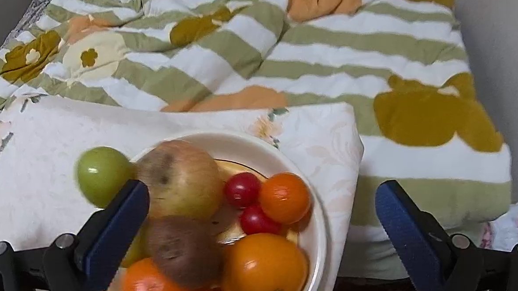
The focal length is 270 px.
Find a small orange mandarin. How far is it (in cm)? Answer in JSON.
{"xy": [285, 198], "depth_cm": 17.4}
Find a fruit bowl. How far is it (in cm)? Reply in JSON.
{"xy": [238, 149], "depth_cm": 23.9}
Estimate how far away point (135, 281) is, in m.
0.153
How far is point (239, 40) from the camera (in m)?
0.590
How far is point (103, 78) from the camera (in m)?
0.685
